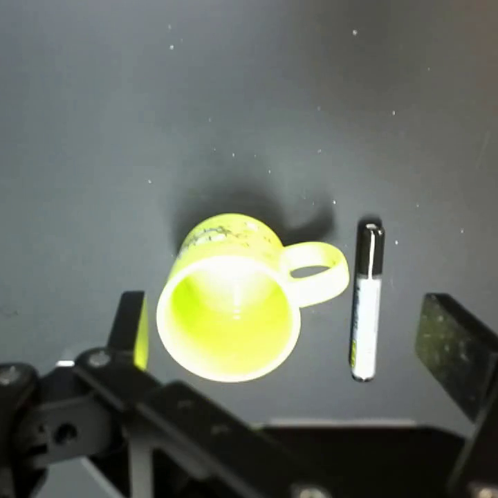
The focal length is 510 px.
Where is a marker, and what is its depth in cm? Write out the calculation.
Position in the image: (366, 319)
Edges: (361, 381), (371, 217)
Size in the image = √((371 − 361)² + (381 − 217)²) = 164 px
Physical size ≈ 13.1 cm
Distance = focal length × physical size / size in the image = 510 × 13.1 / 164 = 40.7 cm
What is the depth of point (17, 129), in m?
0.378
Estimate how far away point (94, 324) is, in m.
0.428
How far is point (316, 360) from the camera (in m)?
0.420
